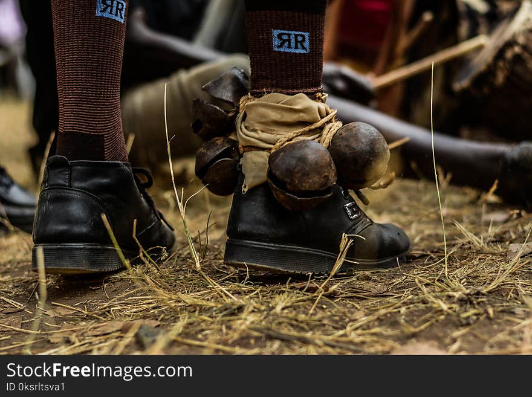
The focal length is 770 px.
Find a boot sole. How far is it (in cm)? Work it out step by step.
Location: (296, 258)
Opposite edges: (225, 253), (403, 262)
Apparent size = √((403 − 225)² + (262 − 253)²) = 178 px
Real size ≈ 24.5 cm
Distance = focal length × real size ÷ apparent size = 770 × 24.5 ÷ 178 = 106.0 cm
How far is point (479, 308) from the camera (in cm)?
95.0
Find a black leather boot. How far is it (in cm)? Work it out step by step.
Location: (307, 234)
Opposite edges: (227, 227), (408, 243)
Apparent size = √((408 − 227)² + (243 − 227)²) = 182 px
Real size ≈ 25.4 cm
Distance = focal length × real size ÷ apparent size = 770 × 25.4 ÷ 182 = 107.5 cm
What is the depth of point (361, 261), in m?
1.120
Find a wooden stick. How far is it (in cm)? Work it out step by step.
Location: (429, 61)
Opposite edges: (373, 85), (487, 38)
Apparent size = √((487 − 373)² + (85 − 38)²) = 123 px
Real size ≈ 32.6 cm
Distance = focal length × real size ÷ apparent size = 770 × 32.6 ÷ 123 = 204.1 cm
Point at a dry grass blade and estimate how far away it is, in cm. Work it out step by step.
Location: (40, 300)
Opposite edges: (31, 353), (42, 248)
Apparent size = √((42 − 31)² + (353 − 248)²) = 106 px
Real size ≈ 14.2 cm
Distance = focal length × real size ÷ apparent size = 770 × 14.2 ÷ 106 = 103.2 cm
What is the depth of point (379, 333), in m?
0.910
